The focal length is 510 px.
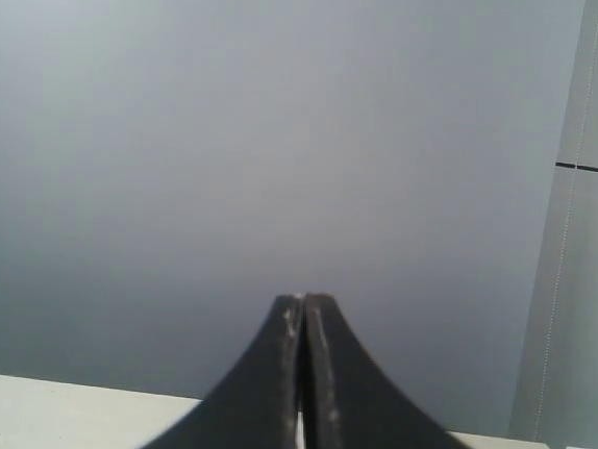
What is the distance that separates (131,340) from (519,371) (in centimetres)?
73.1

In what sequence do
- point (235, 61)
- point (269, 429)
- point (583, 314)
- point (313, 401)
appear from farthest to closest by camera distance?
point (583, 314), point (235, 61), point (313, 401), point (269, 429)

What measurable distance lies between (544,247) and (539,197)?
0.326ft

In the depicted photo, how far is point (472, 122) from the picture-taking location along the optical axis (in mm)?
936

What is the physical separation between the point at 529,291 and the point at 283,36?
661 mm

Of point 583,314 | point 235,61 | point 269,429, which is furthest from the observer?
point 583,314

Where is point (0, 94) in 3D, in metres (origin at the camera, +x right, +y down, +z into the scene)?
(-0.510, -0.223, 0.884)

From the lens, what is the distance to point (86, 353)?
931 millimetres

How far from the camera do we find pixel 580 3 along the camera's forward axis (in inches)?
36.01

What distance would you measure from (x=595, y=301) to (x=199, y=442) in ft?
3.664

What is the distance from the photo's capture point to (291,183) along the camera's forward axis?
36.57 inches

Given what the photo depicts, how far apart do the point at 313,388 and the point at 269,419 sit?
21 mm

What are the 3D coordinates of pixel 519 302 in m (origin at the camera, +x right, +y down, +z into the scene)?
(0.421, 0.148, 0.990)

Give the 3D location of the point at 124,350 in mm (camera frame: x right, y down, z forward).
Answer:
(-309, 222, 936)

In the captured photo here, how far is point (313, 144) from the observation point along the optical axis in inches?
36.29

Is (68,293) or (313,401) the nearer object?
(313,401)

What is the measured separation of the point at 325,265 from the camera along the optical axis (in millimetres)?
952

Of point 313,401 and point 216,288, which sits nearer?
point 313,401

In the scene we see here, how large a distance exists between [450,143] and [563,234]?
28.7cm

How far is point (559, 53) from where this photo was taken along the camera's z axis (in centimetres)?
92.4

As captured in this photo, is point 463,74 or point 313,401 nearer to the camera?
point 313,401

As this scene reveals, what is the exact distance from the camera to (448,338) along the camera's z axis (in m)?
0.989

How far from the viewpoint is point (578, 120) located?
95.0 centimetres
